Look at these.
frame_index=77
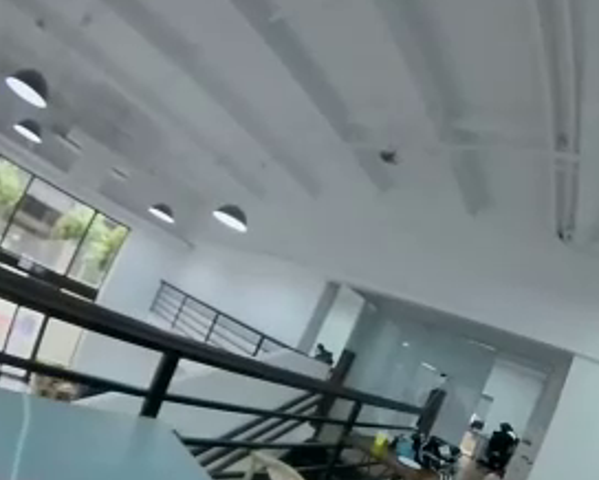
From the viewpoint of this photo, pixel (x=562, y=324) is 2.67 meters away.
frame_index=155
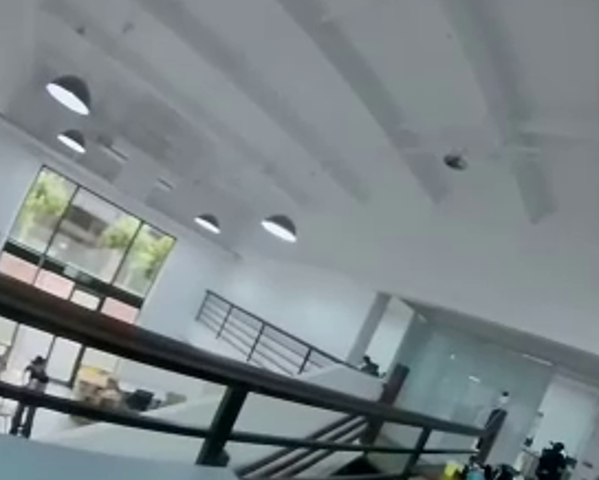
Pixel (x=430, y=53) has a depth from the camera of 2.82 meters.
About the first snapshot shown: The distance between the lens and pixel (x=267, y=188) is 6.69 meters.
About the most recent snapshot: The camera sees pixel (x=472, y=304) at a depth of 3.51 meters.
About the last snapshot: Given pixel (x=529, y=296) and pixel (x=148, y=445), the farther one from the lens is pixel (x=529, y=296).
